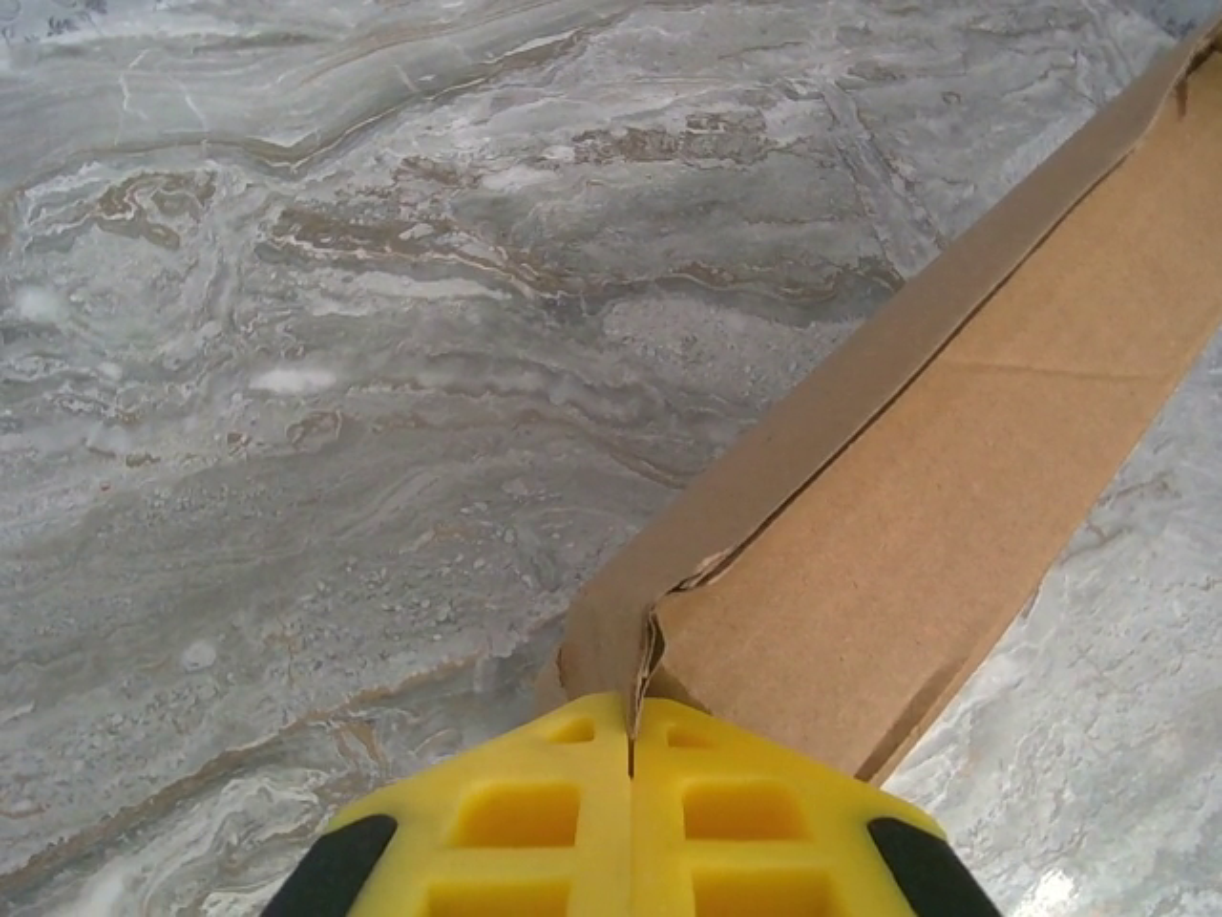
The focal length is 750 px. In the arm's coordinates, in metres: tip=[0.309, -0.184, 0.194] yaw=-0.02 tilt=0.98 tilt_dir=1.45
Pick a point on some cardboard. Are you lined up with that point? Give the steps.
Cardboard: at (821, 591)
Where the gripper would land if lowered straight down: (553, 836)
Error right in the picture ≈ 0.034 m
Error up in the picture ≈ 0.027 m
Picture right, in the arm's axes = (cos(yaw), sin(yaw)) = (cos(-0.02), sin(-0.02)) = (1.000, -0.020)
Picture up, in the arm's axes = (-sin(yaw), cos(yaw)) = (0.020, 1.000)
Move = error right * picture right + error up * picture up = 0.034 * (1.000, -0.020) + 0.027 * (0.020, 1.000) = (0.035, 0.026) m
Goal = tip + move = (0.309, -0.184) + (0.035, 0.026) = (0.344, -0.158) m
Distance to move = sqrt(0.035^2 + 0.026^2) = 0.044 m
Lined up (within 0.02 m)? 0.044 >= 0.02, so no
